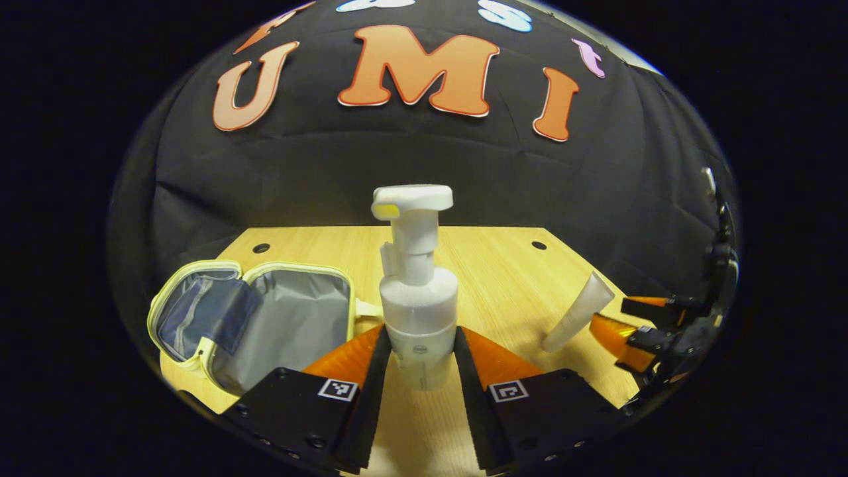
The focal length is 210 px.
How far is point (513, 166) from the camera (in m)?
0.564
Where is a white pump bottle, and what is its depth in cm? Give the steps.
Position in the image: (420, 291)
Edge pixels: (380, 290), (458, 284)
Size in the image = √((458 - 380)² + (290 - 284)²) = 78 px
Actual size ≈ 4.1 cm
Distance = focal length · actual size / size in the image = 210 · 4.1 / 78 = 11.0 cm
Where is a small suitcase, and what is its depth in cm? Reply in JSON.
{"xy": [265, 318], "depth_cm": 29.0}
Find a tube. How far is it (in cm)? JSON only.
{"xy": [578, 312], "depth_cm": 22.3}
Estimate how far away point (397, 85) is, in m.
0.373
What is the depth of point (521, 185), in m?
0.600
